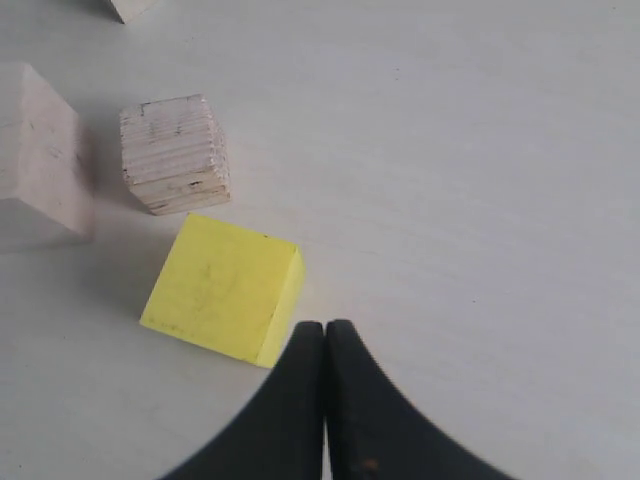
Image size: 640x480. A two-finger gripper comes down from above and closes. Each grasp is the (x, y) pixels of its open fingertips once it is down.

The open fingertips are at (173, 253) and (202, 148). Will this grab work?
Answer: No

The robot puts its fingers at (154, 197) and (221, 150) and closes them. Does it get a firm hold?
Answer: No

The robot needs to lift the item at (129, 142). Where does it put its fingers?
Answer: [[132, 213], [218, 108]]

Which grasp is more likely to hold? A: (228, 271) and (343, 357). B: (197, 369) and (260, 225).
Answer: B

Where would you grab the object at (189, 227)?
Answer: [[207, 377], [262, 220]]

